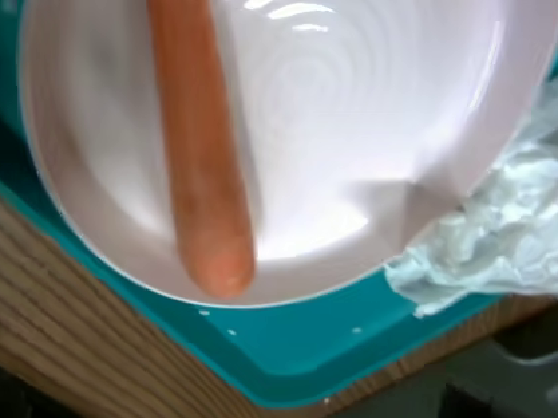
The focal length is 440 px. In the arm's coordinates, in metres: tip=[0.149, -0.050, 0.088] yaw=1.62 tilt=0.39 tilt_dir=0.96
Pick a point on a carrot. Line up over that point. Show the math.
Carrot: pixel (206, 182)
Where the gripper would land: (154, 176)
Gap right in the image ≈ 0.014 m
Gap up in the image ≈ 0.011 m
Image right, in the arm's axes = (cos(yaw), sin(yaw)) = (cos(1.62), sin(1.62)) = (-0.049, 0.999)
Image up, in the arm's axes = (-sin(yaw), cos(yaw)) = (-0.999, -0.049)
Move = gap right * image right + gap up * image up = 0.014 * (-0.049, 0.999) + 0.011 * (-0.999, -0.049) = (-0.012, 0.013) m
New position = tip + move = (0.149, -0.050) + (-0.012, 0.013) = (0.137, -0.037) m
Distance to move = sqrt((-0.012)^2 + 0.013^2) = 0.018 m
Lined up before the move (within 0.02 m)? 0.018 < 0.02, so yes
